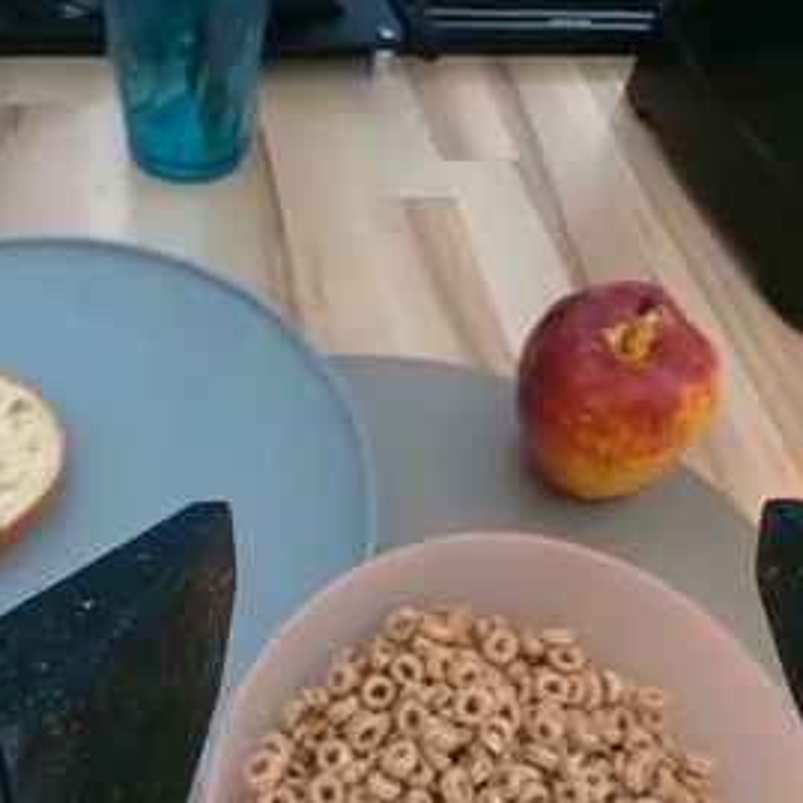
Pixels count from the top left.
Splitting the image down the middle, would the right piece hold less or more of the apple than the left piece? More
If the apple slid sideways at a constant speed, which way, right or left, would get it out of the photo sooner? Right
